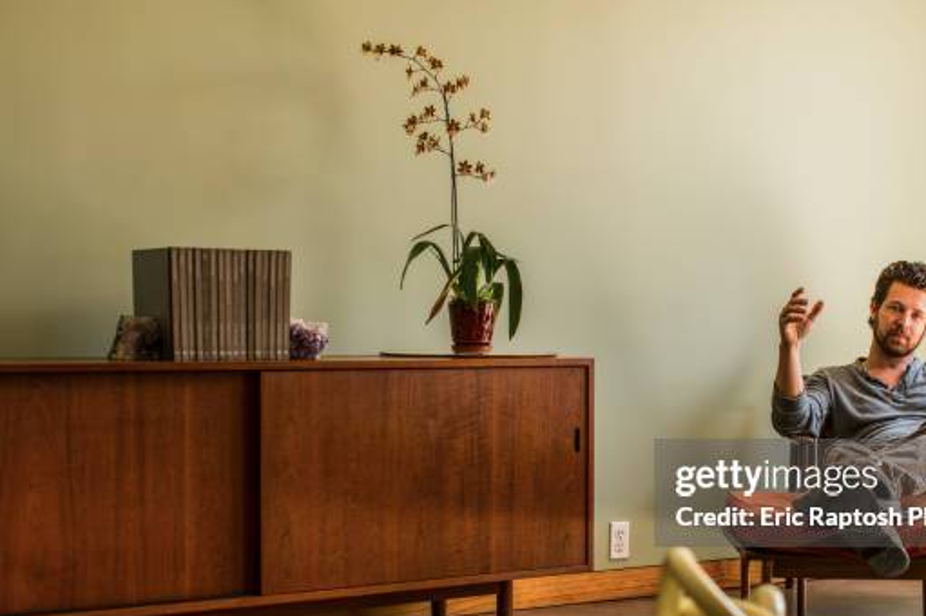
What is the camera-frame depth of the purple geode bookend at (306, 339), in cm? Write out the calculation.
Edge pixels: (301, 318), (301, 359)
True span parallel to the image plane ≈ 9.5 cm
Span in the image = 359 - 318 = 41 px
Focal length ≈ 1420 px
Depth = focal length × true span / span in the image = 1420 × 9.5 / 41 = 329.0 cm
